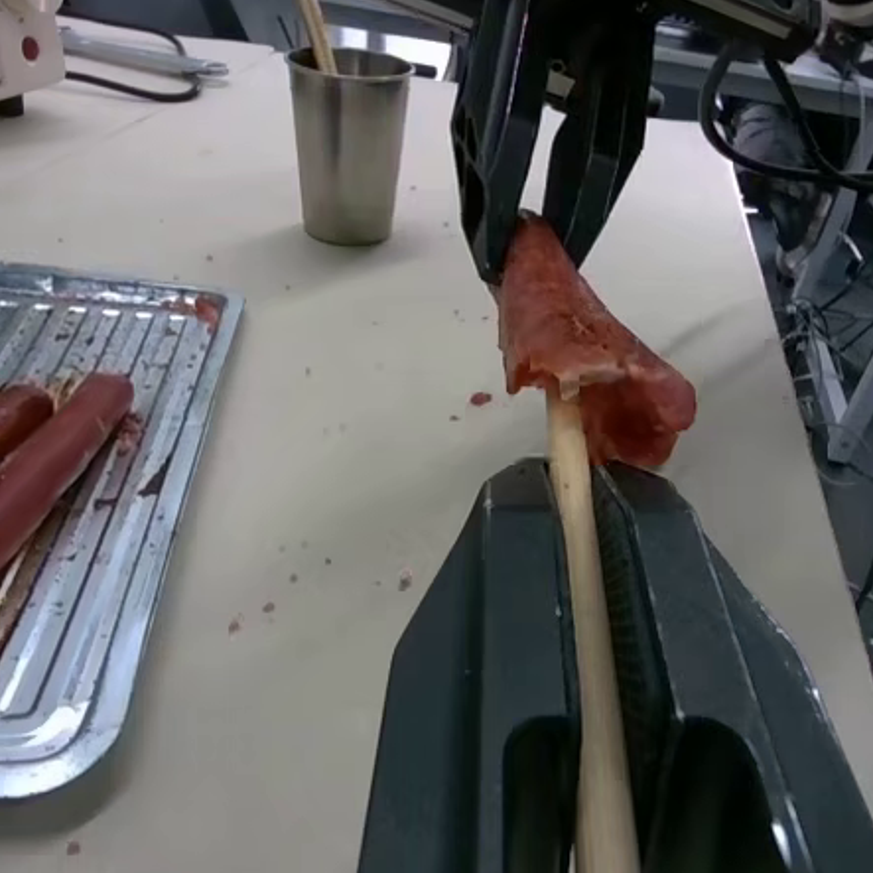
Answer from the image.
cup pixel: 351,142
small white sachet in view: N.
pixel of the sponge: Can't see any sponge.
